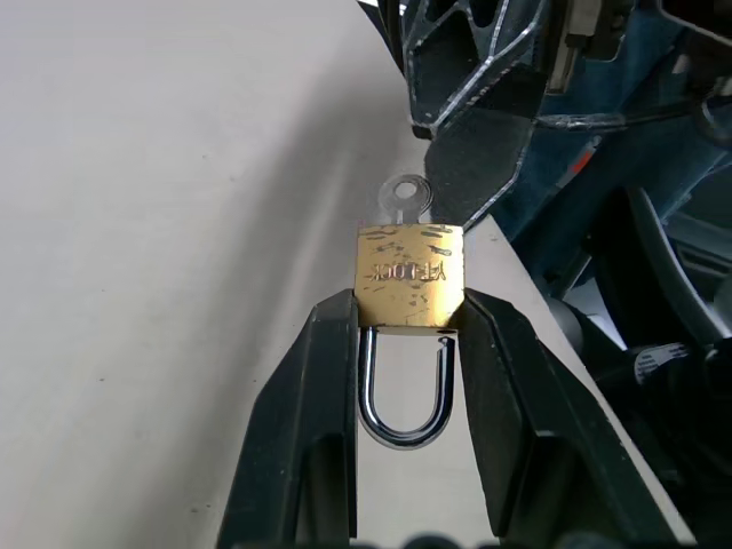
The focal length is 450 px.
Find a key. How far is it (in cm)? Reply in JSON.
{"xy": [403, 200], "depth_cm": 10.6}
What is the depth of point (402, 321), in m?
0.09
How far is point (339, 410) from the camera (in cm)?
6.4
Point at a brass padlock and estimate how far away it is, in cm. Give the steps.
Position in the image: (407, 280)
Edge pixels: (356, 276), (463, 276)
Span in the image = 463 - 356 = 107 px
True span ≈ 2.2 cm
Distance = focal length · true span / span in the image = 450 · 2.2 / 107 = 9.3 cm
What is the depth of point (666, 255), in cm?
41.1
